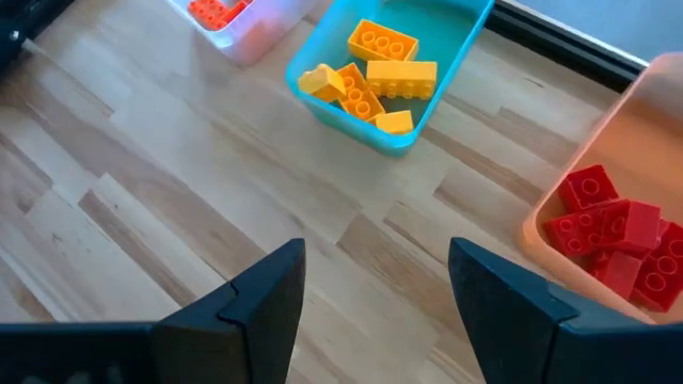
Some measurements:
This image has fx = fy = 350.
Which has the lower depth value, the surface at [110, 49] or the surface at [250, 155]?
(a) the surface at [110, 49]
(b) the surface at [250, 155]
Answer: (b) the surface at [250, 155]
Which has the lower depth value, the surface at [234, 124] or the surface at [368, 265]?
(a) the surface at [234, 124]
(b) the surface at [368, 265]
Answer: (b) the surface at [368, 265]
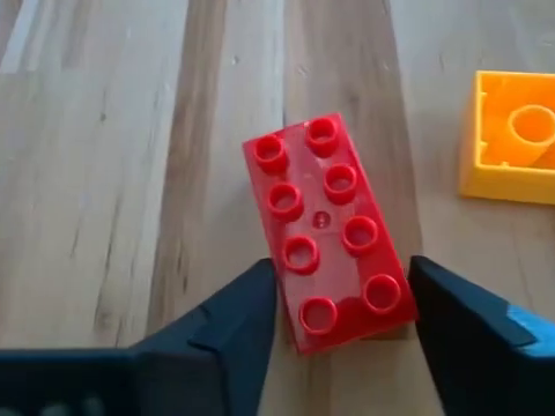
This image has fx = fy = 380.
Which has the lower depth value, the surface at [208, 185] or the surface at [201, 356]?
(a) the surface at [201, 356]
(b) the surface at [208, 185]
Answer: (a) the surface at [201, 356]
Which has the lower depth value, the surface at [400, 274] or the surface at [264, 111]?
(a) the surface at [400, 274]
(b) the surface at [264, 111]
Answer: (a) the surface at [400, 274]
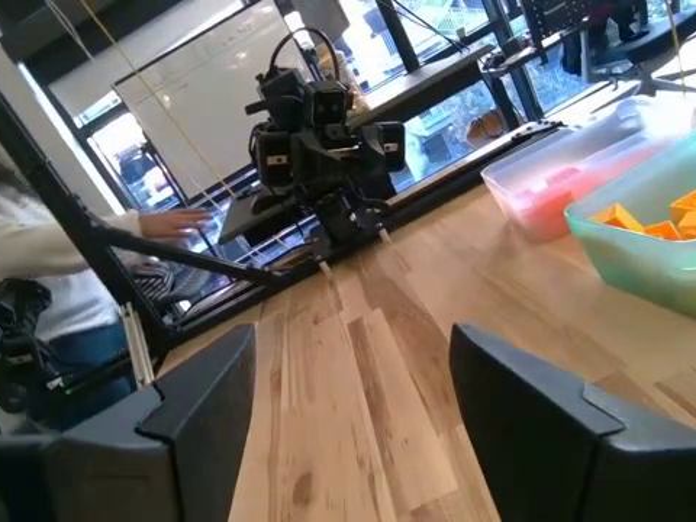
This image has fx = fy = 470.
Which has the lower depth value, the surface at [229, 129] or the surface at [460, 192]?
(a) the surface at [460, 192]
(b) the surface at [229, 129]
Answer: (a) the surface at [460, 192]
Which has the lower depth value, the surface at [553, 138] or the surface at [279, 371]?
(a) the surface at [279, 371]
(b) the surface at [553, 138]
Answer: (a) the surface at [279, 371]
